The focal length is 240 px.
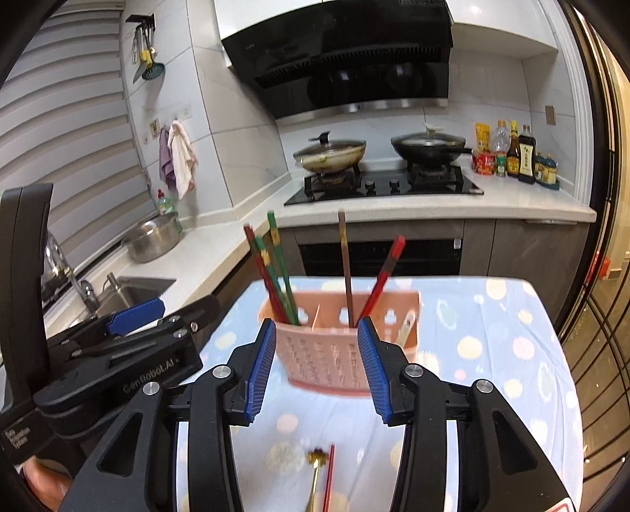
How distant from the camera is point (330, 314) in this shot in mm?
313

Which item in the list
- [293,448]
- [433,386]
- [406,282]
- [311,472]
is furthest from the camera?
[406,282]

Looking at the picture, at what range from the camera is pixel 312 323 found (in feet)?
1.09

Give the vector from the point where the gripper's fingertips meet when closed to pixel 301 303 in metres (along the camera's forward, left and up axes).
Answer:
(0.187, 0.022, -0.013)

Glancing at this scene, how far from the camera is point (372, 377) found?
8.7 cm

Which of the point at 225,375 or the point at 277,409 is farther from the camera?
the point at 277,409

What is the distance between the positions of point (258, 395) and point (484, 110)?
1421 millimetres

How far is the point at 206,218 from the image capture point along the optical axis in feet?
3.05

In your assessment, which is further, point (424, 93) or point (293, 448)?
point (424, 93)

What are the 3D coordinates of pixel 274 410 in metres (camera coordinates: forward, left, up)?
(0.308, 0.062, -0.213)

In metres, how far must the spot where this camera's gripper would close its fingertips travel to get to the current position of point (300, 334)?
0.13

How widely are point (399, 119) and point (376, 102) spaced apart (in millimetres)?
152

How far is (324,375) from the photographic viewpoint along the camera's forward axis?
296mm

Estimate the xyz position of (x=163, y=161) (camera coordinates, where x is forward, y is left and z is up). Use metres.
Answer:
(0.766, 0.607, 0.408)

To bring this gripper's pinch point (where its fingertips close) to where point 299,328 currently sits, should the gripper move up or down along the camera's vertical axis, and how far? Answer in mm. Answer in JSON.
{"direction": "down", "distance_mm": 31}

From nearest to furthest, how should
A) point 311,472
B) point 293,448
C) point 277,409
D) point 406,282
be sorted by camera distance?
point 311,472, point 293,448, point 277,409, point 406,282

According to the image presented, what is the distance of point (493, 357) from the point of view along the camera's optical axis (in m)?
0.29

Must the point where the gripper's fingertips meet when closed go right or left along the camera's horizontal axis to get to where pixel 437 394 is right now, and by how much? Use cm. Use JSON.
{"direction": "right", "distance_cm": 3.7}

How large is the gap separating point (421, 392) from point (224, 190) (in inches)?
36.37

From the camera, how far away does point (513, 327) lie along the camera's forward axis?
0.32m

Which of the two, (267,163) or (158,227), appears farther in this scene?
(267,163)

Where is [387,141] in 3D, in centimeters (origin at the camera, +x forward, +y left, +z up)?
(109.9, -36.2, 63.1)

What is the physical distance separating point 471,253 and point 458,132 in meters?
0.70

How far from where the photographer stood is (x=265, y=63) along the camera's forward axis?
2.399ft

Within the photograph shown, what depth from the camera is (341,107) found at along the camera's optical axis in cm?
100.8

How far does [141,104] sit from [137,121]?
0.299 feet

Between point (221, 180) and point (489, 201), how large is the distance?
944 mm
